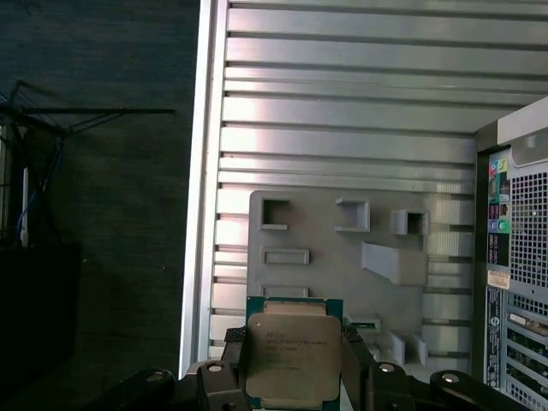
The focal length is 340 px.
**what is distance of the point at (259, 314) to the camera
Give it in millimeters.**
155 millimeters

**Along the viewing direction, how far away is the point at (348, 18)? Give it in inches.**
17.4 inches

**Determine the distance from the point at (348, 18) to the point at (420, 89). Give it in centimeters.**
13.3 centimeters

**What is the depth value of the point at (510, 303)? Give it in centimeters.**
37.6 centimeters

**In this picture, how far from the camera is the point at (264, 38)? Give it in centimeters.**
44.3 centimeters

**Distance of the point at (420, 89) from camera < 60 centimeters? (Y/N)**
Y

